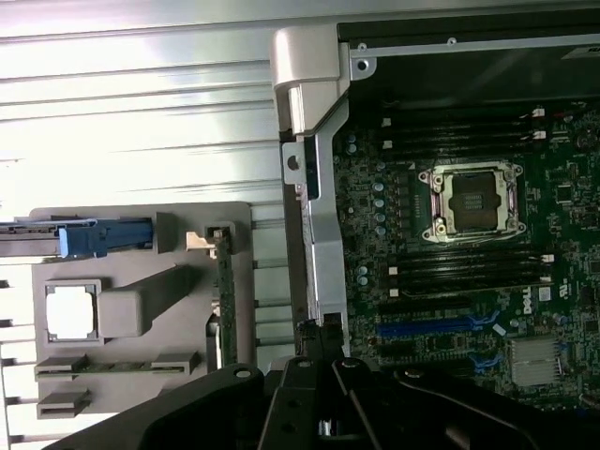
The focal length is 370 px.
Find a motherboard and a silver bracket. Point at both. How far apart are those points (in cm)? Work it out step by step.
Motherboard: pixel (470, 205), depth ≈ 35.0 cm
Silver bracket: pixel (292, 150), depth ≈ 21.6 cm
Difference in the image plane ≈ 16.8 cm
Depth difference = 35.0 - 21.6 = 13.4 cm
Straight-line distance = √(difference in the image plane² + depth difference²) = √(16.8² + 13.4²) = 21.5 cm
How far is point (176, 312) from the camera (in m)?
0.366
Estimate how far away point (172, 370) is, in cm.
34.3
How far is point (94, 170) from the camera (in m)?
0.368
